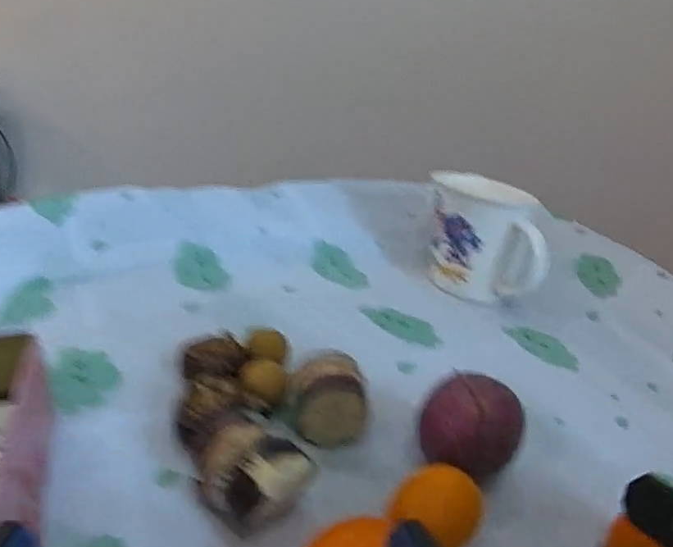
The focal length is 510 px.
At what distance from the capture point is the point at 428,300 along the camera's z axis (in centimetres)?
41.5

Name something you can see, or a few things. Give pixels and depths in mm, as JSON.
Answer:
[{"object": "purple round fruit", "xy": [469, 417], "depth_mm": 201}, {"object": "open pink tin", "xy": [27, 421], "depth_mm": 164}]

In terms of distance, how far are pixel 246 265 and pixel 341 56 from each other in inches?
40.79

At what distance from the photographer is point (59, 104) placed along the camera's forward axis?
1420 millimetres

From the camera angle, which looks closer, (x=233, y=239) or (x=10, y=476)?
(x=10, y=476)

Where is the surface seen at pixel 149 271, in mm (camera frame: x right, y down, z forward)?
(-149, -5, 387)

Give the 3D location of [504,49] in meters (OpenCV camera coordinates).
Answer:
(0.470, -0.607, 1.196)

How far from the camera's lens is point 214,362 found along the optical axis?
0.255m

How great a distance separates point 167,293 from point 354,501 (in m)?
0.233

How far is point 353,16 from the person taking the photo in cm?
123.2

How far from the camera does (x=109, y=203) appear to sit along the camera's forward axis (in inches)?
15.93

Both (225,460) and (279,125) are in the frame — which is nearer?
(225,460)

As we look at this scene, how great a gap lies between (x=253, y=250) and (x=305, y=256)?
4.7 cm

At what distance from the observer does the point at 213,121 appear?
1386 mm

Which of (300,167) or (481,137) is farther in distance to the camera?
(300,167)

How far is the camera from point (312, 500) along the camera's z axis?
0.197 meters

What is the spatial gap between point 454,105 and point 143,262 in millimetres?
1101

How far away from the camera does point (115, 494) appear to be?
0.180 metres
